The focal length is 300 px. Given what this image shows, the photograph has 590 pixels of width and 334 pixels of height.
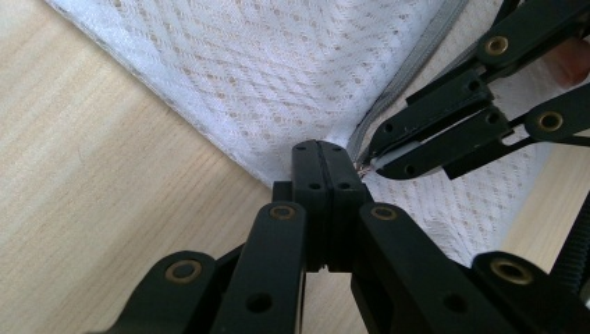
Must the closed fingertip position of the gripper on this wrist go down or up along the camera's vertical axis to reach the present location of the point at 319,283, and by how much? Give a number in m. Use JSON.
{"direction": "down", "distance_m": 0.041}

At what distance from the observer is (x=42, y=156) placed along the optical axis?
90 millimetres

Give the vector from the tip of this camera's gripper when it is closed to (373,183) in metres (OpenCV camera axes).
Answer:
(0.021, 0.004, 0.006)

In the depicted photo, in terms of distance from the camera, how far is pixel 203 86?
0.332ft

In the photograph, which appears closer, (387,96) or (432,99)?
(432,99)

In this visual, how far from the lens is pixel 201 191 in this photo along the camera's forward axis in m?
0.103

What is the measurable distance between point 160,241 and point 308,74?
0.257ft

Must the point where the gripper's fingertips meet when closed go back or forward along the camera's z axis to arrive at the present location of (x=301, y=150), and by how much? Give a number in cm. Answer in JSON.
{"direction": "back", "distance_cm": 2.7}

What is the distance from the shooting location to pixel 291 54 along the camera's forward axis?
11.2 cm

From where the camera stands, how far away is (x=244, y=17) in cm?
10.7

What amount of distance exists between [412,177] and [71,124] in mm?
108

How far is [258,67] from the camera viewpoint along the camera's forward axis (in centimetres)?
10.8

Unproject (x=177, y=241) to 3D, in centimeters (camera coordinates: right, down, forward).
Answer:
(-3.9, 2.4, 9.9)

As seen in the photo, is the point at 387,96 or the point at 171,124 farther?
the point at 387,96

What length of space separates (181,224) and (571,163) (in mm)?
193

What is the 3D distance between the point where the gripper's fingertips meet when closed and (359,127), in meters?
0.025

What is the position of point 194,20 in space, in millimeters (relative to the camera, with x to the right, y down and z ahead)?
(-34, -50, 102)

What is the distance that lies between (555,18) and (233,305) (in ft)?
0.329

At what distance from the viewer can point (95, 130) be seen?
0.094 m

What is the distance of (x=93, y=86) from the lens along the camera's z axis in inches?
3.72

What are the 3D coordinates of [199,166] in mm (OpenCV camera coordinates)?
(-32, 0, 103)

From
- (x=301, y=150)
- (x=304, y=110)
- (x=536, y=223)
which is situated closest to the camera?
(x=301, y=150)

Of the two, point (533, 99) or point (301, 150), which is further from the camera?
point (533, 99)

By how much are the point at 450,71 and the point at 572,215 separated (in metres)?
0.125

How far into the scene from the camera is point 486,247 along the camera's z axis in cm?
13.7

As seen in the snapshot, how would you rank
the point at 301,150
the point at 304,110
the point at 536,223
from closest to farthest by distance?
the point at 301,150, the point at 304,110, the point at 536,223
